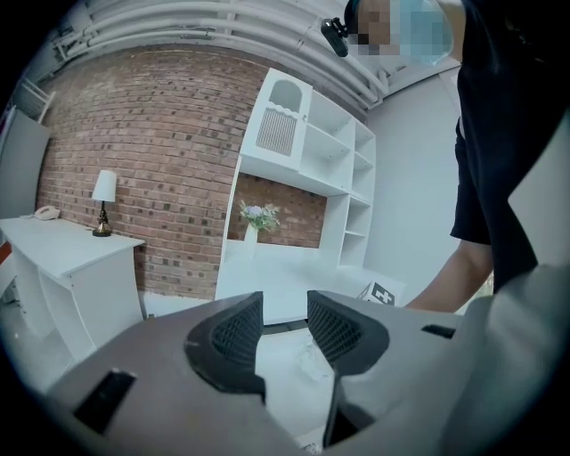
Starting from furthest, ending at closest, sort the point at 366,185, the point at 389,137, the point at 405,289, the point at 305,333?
the point at 389,137
the point at 366,185
the point at 405,289
the point at 305,333

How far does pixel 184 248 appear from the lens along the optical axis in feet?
2.464

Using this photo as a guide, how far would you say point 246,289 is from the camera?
0.415 m

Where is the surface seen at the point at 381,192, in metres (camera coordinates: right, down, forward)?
(0.989, -0.357, 1.210)

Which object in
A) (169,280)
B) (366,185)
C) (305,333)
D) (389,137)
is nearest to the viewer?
(305,333)

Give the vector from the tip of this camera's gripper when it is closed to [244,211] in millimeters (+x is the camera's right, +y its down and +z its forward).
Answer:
(-245, -141, 627)

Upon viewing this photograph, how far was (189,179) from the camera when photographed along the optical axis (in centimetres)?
72.4

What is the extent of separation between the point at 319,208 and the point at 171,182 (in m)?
1.120

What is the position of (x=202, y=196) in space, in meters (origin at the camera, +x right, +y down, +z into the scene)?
(-0.538, -0.197, 0.772)

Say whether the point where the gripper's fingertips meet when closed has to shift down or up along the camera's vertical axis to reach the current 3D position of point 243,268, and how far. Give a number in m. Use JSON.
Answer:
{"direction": "down", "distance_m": 0.140}

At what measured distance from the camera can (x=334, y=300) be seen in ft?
0.291

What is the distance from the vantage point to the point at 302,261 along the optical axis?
912 millimetres

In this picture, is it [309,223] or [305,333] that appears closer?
[305,333]

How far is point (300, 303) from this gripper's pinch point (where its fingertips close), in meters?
0.338

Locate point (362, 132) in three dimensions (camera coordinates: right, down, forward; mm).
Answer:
(666, -829, 938)

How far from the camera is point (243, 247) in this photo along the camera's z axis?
2.518ft

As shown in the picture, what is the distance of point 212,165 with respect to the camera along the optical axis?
773mm

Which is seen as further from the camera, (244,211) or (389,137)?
(389,137)

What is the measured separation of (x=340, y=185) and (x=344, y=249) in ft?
1.862

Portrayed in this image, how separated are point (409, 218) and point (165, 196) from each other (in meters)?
1.883

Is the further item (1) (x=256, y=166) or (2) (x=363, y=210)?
(2) (x=363, y=210)

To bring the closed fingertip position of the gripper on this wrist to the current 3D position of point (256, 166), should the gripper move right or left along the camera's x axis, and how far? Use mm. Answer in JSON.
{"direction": "left", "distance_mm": 173}

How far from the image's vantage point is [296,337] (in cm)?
39.3

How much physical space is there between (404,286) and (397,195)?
0.856 meters

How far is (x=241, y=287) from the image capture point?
0.426m

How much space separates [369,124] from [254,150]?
5.740 ft

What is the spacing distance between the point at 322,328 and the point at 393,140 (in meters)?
1.817
